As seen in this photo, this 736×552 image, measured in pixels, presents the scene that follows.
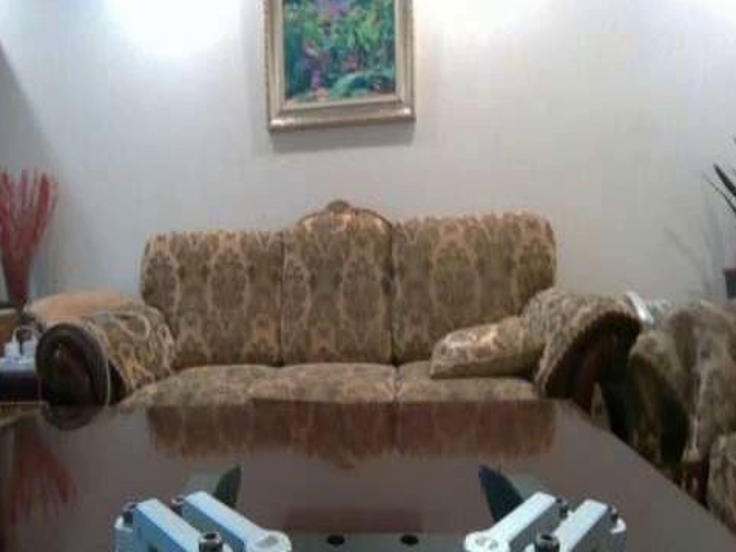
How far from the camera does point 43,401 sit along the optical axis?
6.548 ft

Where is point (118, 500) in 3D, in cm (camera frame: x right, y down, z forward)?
(-46.0, 30.9, 87.4)

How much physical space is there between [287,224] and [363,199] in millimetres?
432

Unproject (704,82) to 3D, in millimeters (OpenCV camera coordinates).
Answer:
(1674, -721, 2649)

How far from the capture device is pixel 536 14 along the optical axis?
2.687 meters

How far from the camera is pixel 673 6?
2650 mm

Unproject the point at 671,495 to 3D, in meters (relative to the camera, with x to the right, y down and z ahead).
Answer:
(0.520, 0.284, 0.876)

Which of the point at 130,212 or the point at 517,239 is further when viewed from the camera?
the point at 130,212

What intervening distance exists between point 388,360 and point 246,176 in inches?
44.83

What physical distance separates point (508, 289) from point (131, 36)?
2.311 metres

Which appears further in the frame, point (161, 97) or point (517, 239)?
point (161, 97)

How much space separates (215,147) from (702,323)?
2.341 m

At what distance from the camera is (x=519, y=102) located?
2.703 m

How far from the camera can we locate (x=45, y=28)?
9.341 feet

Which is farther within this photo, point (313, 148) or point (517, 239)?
point (313, 148)

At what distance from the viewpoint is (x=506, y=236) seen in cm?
239.9

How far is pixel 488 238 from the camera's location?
2.403 meters

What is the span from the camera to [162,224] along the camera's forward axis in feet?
9.282

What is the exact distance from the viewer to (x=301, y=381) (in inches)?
75.64

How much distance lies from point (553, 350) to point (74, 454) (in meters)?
1.508

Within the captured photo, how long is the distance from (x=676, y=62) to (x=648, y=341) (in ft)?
5.228
